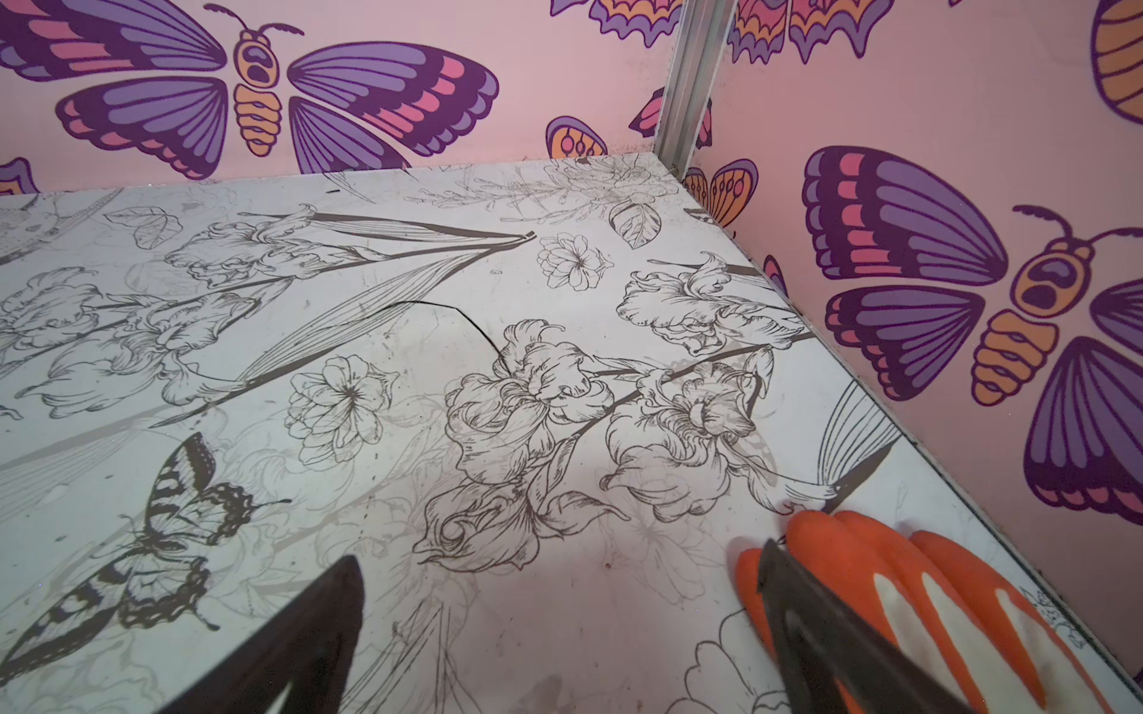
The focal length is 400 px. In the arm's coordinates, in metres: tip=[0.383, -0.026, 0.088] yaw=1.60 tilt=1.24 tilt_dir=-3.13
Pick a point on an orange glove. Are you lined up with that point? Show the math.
Orange glove: at (930, 596)
Spot straight below the gripper: (545, 649)
Offset right in the picture ~ 0.143 m
Offset up in the picture ~ 0.011 m
Picture right, in the arm's axes = (cos(yaw), sin(yaw)) = (cos(1.60), sin(1.60)) = (-0.029, 1.000)
Picture up, in the arm's axes = (-sin(yaw), cos(yaw)) = (-1.000, -0.029)
Move = offset right * picture right + offset up * picture up = 0.143 * (-0.029, 1.000) + 0.011 * (-1.000, -0.029) = (-0.015, 0.143) m
Target = tip + move = (0.383, -0.026) + (-0.015, 0.143) = (0.368, 0.117) m
Distance to move = sqrt((-0.015)**2 + 0.143**2) = 0.144 m
Lined up (within 0.02 m)? 0.144 >= 0.02, so no
